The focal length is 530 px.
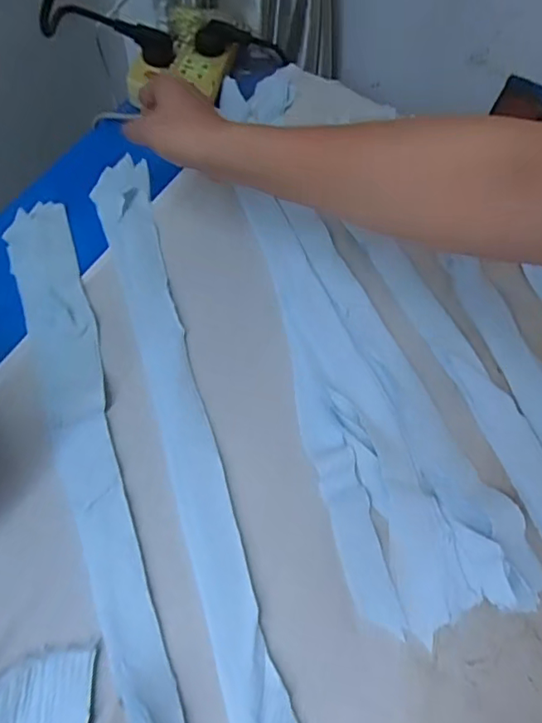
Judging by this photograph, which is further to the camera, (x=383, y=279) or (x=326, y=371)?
(x=383, y=279)

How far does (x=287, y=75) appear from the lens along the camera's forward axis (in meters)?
0.693

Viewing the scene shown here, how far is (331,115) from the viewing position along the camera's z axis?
0.719 m

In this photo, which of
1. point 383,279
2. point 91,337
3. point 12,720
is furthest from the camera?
point 383,279

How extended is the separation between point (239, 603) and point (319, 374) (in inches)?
7.82

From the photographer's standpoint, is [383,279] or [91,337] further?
[383,279]

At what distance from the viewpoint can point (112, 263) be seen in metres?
0.529

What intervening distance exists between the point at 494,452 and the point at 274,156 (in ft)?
1.010

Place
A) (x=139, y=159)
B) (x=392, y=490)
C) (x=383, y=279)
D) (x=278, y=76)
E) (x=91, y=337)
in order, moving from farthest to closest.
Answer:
(x=278, y=76)
(x=139, y=159)
(x=383, y=279)
(x=91, y=337)
(x=392, y=490)

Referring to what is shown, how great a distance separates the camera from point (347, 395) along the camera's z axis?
0.467m

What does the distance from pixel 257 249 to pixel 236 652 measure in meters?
0.366

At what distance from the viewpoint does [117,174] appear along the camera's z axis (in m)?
0.587

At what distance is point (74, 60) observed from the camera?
2.426 ft

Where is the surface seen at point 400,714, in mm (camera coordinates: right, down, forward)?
(93, 252, 378)

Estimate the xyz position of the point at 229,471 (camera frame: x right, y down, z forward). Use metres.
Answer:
(-0.035, 0.091, 0.440)

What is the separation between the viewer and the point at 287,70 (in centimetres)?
69.7

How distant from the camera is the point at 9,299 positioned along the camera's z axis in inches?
19.91

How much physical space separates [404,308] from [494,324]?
8.7 centimetres

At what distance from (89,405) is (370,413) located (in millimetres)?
242

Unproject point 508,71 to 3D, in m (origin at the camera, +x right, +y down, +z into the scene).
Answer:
(0.360, -0.439, 0.803)

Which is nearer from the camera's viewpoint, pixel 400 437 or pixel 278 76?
pixel 400 437

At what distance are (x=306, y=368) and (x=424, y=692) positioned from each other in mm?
265

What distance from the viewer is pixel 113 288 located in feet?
1.686
